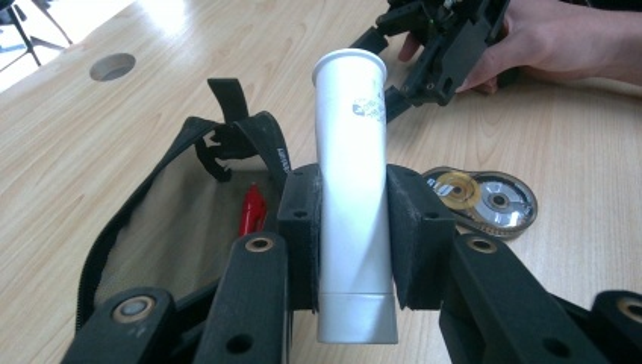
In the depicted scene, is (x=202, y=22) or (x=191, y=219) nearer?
(x=191, y=219)

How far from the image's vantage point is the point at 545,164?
25.2 centimetres

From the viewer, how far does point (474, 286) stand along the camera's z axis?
6.1 cm

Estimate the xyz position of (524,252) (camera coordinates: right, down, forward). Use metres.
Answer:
(0.133, 0.046, 0.214)

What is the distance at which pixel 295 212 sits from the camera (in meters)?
0.079

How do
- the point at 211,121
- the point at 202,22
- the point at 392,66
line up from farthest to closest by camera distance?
the point at 202,22 > the point at 392,66 > the point at 211,121

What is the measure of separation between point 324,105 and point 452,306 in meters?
0.068

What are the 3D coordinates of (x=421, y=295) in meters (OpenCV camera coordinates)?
(0.025, 0.028, 0.081)

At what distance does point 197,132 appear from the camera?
200 millimetres

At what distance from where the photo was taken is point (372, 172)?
9.7 cm

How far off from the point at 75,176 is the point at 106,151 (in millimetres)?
32

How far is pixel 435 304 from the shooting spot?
81 millimetres

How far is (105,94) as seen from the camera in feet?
1.097

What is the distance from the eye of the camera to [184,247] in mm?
231

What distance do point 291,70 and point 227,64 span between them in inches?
2.79

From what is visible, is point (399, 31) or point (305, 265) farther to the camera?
point (399, 31)

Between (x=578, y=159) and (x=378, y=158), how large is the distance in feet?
0.781
